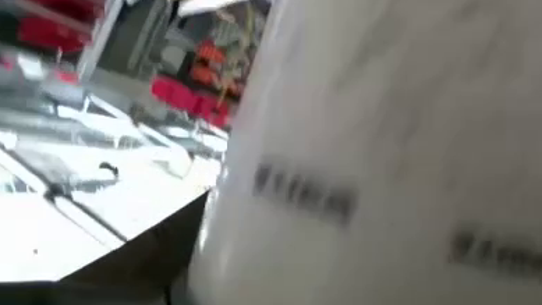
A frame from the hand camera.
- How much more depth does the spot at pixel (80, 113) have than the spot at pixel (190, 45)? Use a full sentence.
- The distance from the camera to the spot at pixel (80, 113) exceeds that to the spot at pixel (190, 45) by 2.77m.
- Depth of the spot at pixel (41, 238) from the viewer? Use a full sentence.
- From the lens, the spot at pixel (41, 238) is about 3.48m away.
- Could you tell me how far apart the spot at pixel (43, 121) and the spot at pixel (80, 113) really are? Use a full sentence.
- Going straight from the spot at pixel (43, 121) to the spot at pixel (80, 113) covers 0.37m.
